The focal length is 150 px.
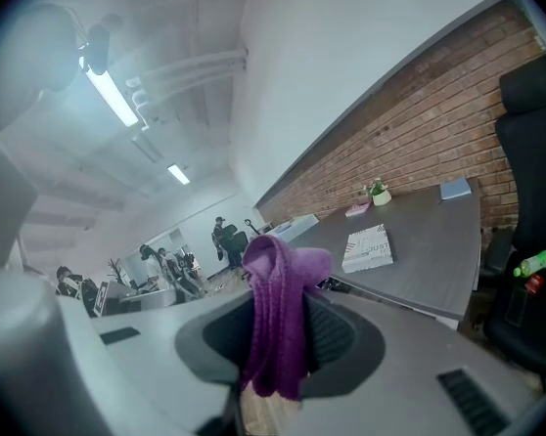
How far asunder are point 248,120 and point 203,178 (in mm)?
3152

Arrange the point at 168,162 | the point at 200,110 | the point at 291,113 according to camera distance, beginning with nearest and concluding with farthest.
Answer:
the point at 291,113
the point at 200,110
the point at 168,162

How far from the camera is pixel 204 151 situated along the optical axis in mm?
3276

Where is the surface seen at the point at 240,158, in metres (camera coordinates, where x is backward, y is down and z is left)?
(-3.298, -1.385, 0.775)

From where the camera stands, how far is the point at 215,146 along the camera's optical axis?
3295 mm

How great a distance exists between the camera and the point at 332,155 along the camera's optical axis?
122.2cm

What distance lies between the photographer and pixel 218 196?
4588 mm

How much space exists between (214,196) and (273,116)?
366.8 cm

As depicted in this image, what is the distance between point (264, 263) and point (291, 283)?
0.024 metres

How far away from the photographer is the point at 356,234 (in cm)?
63.8

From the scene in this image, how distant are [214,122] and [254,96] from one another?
1.371 metres

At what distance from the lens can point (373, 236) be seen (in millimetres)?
534

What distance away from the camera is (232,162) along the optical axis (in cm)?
412.6

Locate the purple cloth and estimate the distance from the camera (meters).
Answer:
(277,310), 0.079 meters

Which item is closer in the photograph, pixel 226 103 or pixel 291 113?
pixel 291 113

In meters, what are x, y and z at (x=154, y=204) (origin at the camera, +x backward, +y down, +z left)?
(-4.132, -0.421, 3.891)

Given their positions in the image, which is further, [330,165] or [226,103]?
[226,103]

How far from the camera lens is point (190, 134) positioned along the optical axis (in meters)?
2.429
